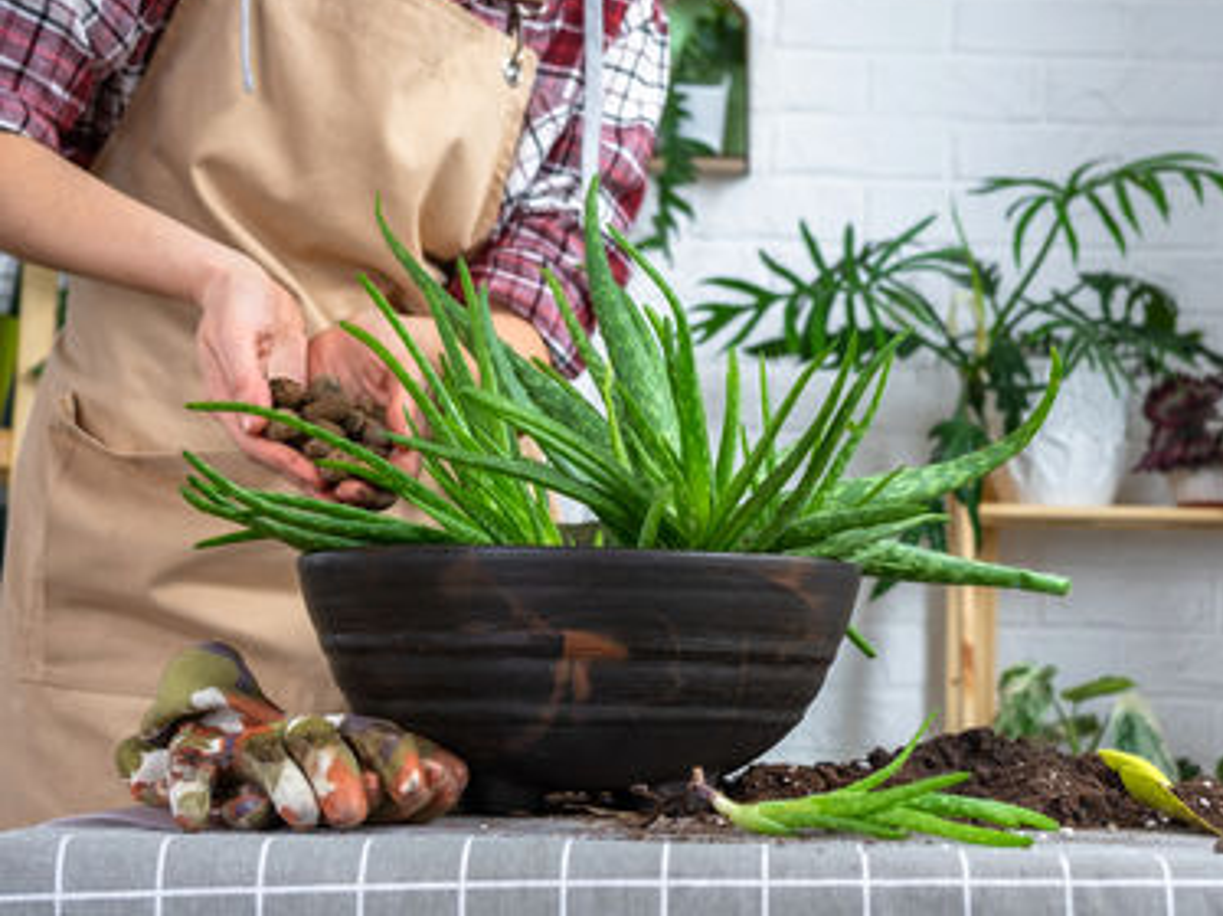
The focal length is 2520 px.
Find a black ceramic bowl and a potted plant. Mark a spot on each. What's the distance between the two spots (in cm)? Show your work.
Black ceramic bowl: pixel (577, 659), depth ≈ 146.0 cm
Potted plant: pixel (622, 583), depth ≈ 144.8 cm
Gap in the image plane ≈ 5.2 cm
Depth gap = 146.0 − 144.8 = 1.2 cm
Distance = √(gap in the image plane² + depth gap²) = √(5.2² + 1.2²) = 5.3 cm
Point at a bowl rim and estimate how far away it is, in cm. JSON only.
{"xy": [573, 551], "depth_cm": 144.0}
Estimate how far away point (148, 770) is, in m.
1.436
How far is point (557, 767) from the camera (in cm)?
150.8
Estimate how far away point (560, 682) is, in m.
1.465
